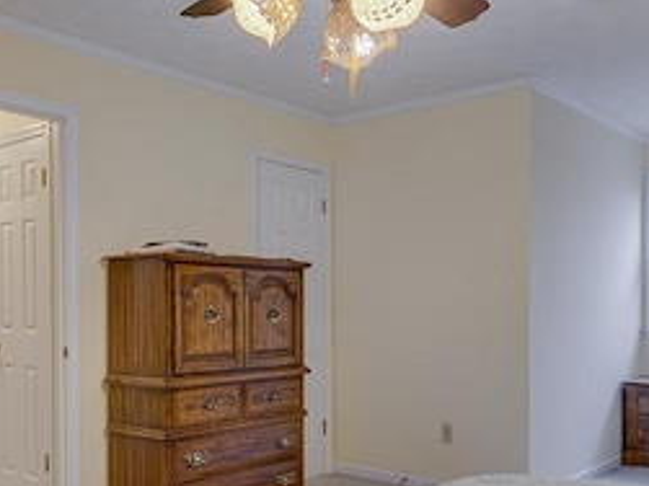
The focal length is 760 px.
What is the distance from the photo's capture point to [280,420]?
13.3 feet

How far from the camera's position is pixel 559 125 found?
4746 millimetres

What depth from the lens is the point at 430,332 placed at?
4.71 metres

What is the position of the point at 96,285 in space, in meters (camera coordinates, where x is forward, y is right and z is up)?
(3.80, -1.13, -0.23)

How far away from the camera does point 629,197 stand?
5.66 metres

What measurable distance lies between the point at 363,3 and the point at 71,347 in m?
2.45

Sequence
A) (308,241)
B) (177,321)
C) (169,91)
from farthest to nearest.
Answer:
(308,241) > (169,91) > (177,321)

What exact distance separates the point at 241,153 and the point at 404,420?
194cm

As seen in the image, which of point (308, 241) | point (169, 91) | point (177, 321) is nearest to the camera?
point (177, 321)

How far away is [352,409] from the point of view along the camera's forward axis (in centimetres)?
504

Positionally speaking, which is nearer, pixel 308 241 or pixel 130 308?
pixel 130 308

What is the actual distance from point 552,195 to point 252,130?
1.85 m

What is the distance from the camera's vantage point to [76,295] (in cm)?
371

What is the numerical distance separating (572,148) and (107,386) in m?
3.16

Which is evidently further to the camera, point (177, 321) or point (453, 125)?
point (453, 125)

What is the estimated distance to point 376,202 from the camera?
16.6ft

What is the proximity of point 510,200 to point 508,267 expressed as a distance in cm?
39

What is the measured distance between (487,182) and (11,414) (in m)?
3.00

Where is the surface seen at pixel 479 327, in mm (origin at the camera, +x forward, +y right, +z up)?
(4502, 920, -512)

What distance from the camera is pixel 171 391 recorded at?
11.5 feet

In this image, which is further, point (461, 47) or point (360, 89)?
point (360, 89)

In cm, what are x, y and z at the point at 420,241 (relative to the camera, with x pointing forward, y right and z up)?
(482, 60, -1)

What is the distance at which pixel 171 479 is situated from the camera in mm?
3440
